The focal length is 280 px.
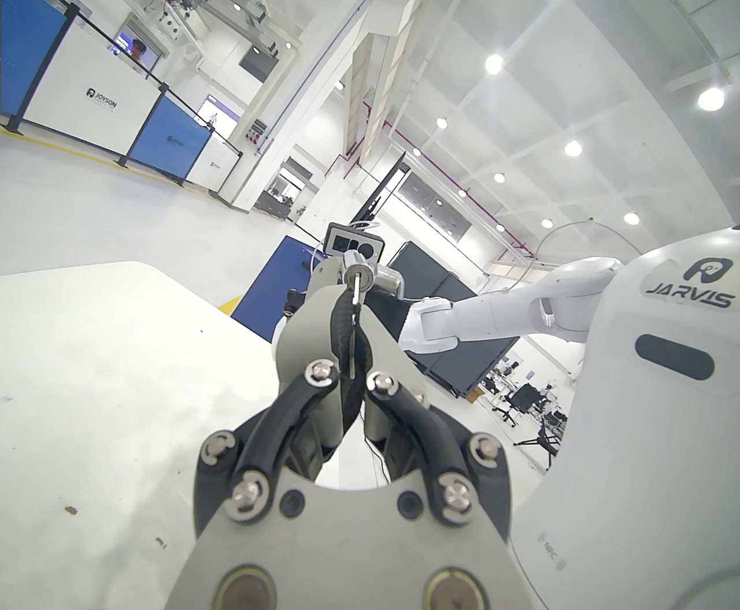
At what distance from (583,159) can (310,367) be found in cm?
526.6

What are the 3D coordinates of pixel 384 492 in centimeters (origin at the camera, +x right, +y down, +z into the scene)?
(0.7, 4.3, 6.4)

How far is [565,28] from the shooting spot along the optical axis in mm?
2459

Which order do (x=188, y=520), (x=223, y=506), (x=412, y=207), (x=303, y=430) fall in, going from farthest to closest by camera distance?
(x=412, y=207), (x=188, y=520), (x=303, y=430), (x=223, y=506)

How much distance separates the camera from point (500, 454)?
0.238 feet

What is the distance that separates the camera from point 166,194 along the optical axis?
11.957ft

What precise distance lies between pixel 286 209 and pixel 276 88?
8.747 ft

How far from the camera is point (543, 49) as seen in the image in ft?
9.30

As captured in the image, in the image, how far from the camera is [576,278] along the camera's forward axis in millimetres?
408

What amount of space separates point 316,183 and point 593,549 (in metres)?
7.46

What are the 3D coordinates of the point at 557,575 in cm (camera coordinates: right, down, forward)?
(19.8, 25.7, 24.1)

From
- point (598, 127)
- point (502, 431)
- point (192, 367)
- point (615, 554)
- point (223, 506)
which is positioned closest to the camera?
point (223, 506)

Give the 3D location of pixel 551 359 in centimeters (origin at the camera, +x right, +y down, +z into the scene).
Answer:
(368.6, 92.5, 501.7)

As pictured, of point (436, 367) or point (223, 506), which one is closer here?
point (223, 506)

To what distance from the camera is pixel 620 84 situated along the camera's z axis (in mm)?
2522

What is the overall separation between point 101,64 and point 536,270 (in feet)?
25.55

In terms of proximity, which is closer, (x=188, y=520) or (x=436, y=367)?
(x=188, y=520)

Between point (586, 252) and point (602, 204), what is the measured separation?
53.74 inches

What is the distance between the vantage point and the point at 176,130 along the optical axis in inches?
145.72

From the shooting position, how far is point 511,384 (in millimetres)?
5305

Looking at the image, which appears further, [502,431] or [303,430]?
[502,431]

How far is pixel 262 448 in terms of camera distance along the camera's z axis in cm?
7.0

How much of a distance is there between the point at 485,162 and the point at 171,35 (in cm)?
605.3
